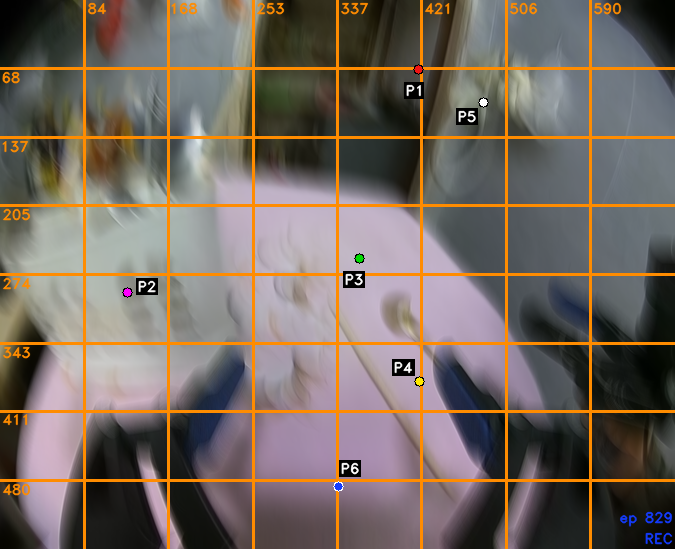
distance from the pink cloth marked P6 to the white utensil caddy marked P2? 15.3 centimeters
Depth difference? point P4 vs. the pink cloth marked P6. 6.8 centimeters
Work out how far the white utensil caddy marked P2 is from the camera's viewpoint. 9.5 centimeters
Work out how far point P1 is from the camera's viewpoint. 103.6 centimeters
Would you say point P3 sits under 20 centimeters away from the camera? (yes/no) No
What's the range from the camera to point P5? 59.0 centimeters
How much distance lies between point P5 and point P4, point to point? 88.7 centimeters
